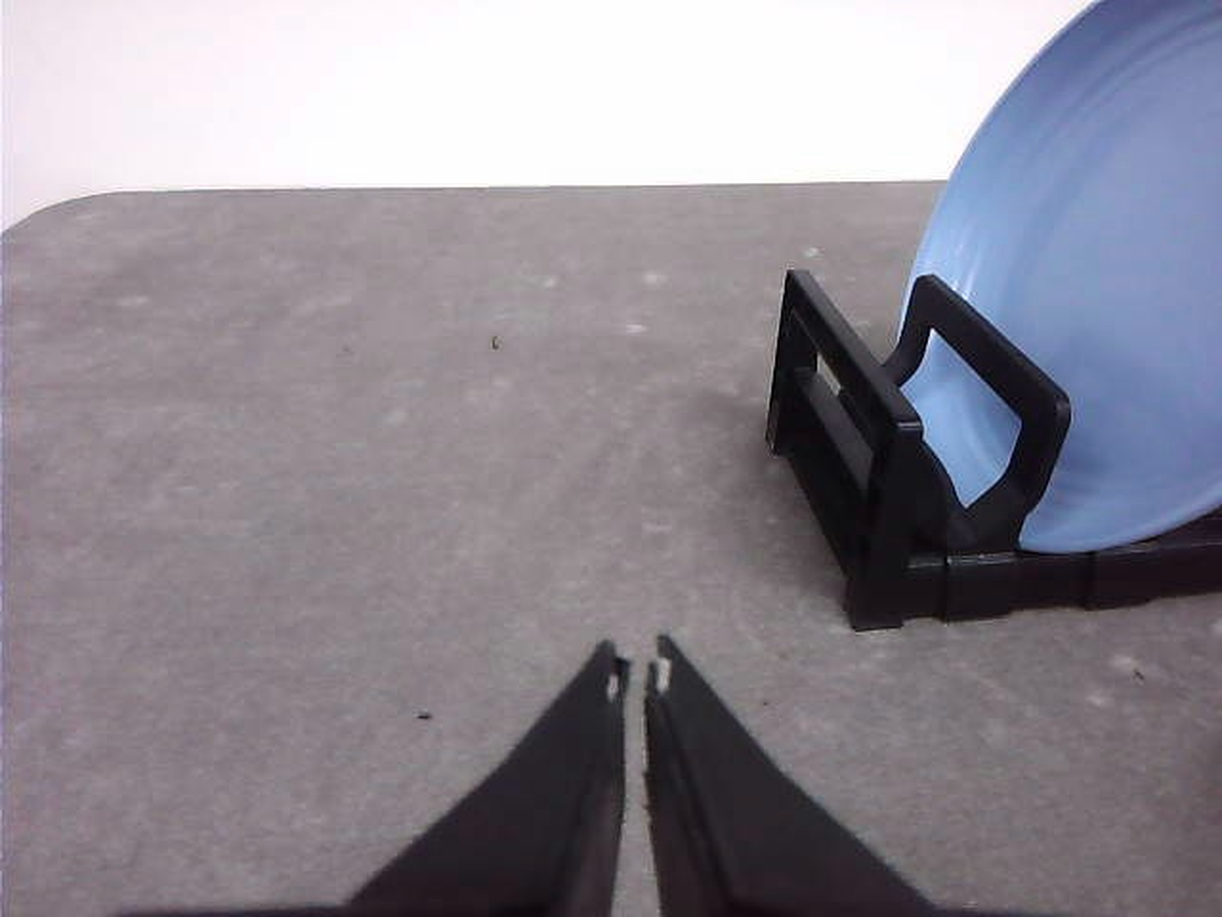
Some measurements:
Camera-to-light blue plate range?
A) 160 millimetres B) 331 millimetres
B)
